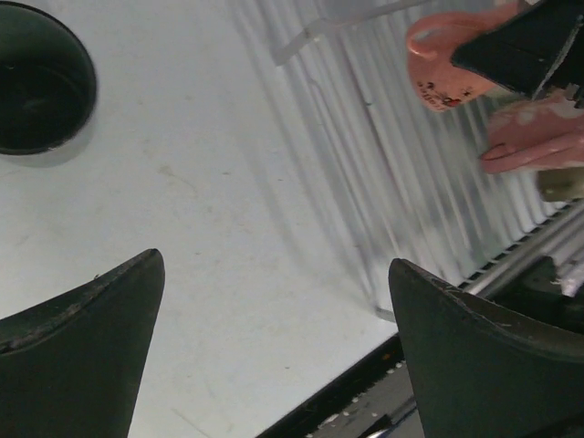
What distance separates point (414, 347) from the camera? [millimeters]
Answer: Depth: 123 millimeters.
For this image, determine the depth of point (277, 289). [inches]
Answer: About 15.3 inches from the camera.
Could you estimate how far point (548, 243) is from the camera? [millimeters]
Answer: Depth: 580 millimeters.
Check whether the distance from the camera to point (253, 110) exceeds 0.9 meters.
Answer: no
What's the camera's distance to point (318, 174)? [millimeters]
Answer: The camera is 412 millimeters from point (318, 174).
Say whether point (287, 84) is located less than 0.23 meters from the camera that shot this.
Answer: no
